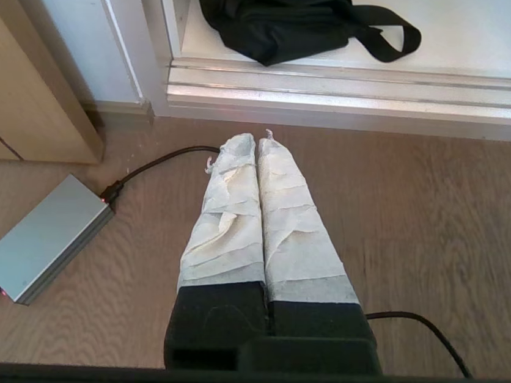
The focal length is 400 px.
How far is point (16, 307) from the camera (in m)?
0.692
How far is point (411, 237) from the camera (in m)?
0.724
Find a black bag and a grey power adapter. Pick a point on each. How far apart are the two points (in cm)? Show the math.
Black bag: pixel (282, 14), depth ≈ 73.8 cm
Grey power adapter: pixel (34, 250), depth ≈ 67.7 cm
Gap in the image plane ≈ 61.0 cm
Depth gap = 73.8 − 67.7 = 6.1 cm
Distance = √(gap in the image plane² + depth gap²) = √(61.0² + 6.1²) = 61.3 cm
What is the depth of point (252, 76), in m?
0.796
